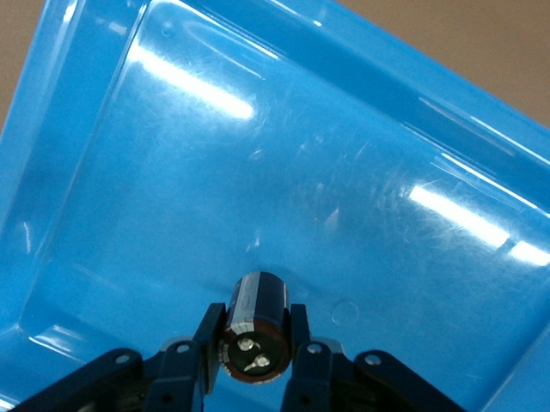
What's the camera's distance to the capacitor at <258, 300>, in m? Roughly is fine.
0.14 meters
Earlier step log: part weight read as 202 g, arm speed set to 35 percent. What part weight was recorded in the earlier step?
The recorded part weight was 202 g.
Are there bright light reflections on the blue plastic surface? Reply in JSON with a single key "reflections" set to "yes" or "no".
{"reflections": "yes"}
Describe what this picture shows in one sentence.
A black gripper holds a dark cylindrical component with a light stripe and two metal terminals over an empty, shiny blue plastic tray.
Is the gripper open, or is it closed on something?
Closed on an object
